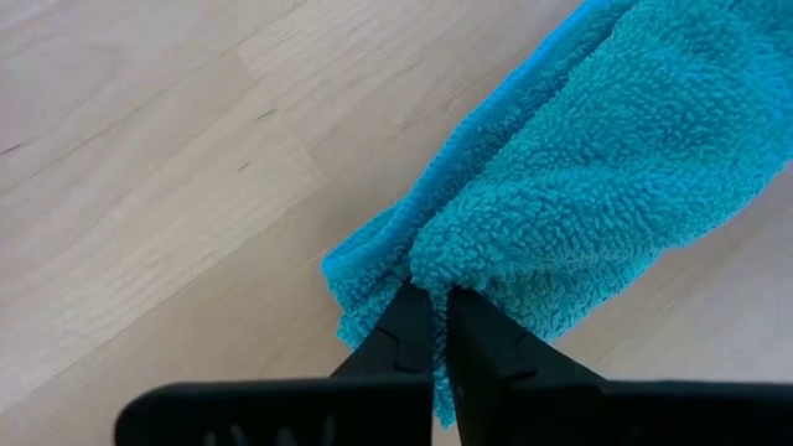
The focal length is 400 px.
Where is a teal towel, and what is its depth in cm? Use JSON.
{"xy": [426, 268], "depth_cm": 9.1}
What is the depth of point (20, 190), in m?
0.10
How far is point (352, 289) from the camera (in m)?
0.10
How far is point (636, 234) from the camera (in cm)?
8.9
